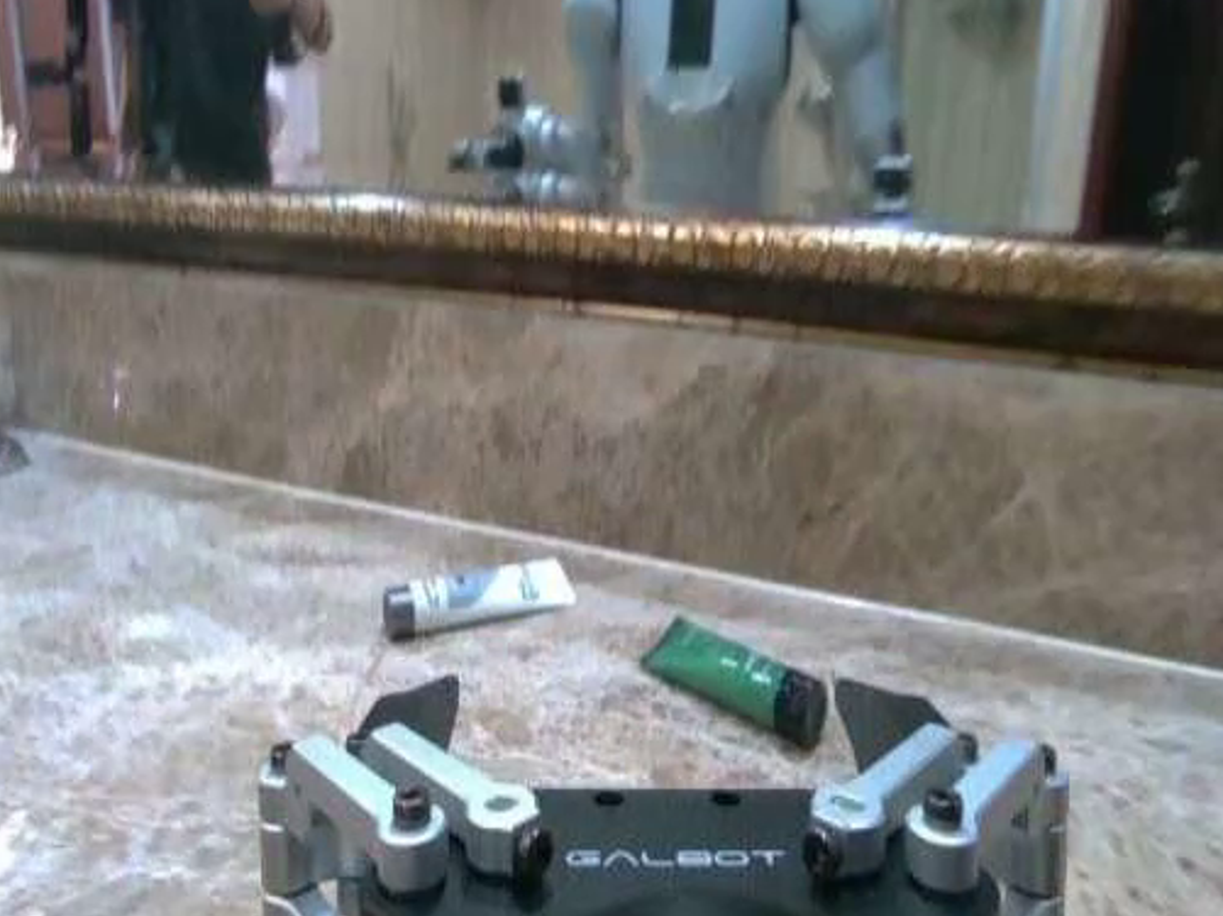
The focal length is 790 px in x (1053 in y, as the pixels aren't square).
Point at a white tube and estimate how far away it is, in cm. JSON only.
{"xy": [474, 597], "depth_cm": 45.0}
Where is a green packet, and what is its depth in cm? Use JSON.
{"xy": [733, 677], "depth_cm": 38.7}
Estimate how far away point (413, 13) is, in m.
2.434
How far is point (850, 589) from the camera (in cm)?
47.8
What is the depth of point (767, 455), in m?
0.486
